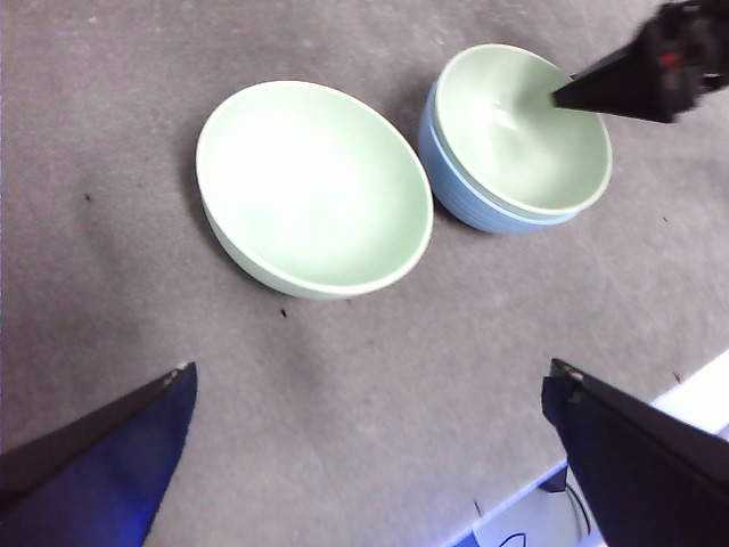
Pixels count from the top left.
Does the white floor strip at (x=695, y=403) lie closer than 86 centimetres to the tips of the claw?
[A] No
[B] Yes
B

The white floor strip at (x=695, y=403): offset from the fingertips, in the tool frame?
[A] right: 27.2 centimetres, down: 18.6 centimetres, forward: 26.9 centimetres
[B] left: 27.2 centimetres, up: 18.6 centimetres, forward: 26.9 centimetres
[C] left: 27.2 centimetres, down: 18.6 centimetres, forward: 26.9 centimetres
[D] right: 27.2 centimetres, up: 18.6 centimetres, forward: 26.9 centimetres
A

